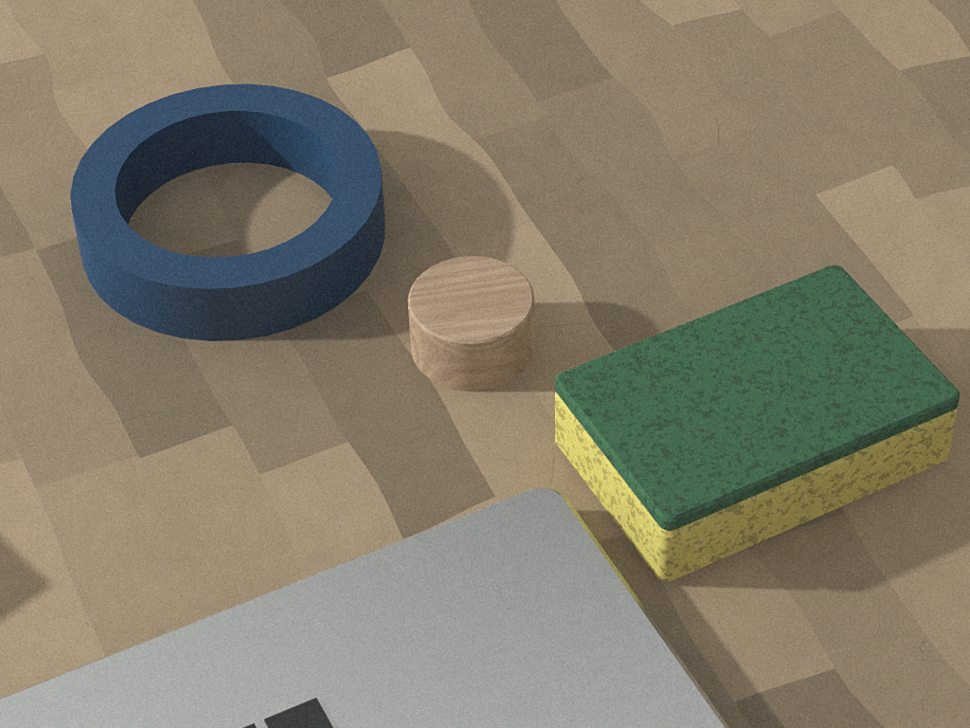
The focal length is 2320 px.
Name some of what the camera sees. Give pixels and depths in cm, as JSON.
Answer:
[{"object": "cylinder", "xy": [472, 322], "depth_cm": 74.3}, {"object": "sponge", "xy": [753, 420], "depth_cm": 70.0}]

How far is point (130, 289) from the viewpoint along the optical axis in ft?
2.515

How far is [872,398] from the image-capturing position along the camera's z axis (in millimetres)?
705

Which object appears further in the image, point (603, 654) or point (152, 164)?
point (152, 164)

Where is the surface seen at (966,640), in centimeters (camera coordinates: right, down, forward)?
(14.1, 8.1, 67.7)

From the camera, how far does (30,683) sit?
2.211ft

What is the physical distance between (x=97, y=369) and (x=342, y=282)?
0.283 feet

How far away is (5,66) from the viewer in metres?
0.878

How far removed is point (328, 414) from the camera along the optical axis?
74.7 centimetres

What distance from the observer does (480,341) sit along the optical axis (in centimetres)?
73.7

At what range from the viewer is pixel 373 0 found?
2.958 feet

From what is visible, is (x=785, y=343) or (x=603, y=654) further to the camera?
(x=785, y=343)

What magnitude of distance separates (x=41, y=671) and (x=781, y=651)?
216 millimetres

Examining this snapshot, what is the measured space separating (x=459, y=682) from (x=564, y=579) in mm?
48

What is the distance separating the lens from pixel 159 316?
2.522 ft

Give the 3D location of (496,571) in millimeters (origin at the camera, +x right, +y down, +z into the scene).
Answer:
(3, 61, 684)

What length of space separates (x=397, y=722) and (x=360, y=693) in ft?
0.049

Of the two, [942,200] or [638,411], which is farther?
[942,200]
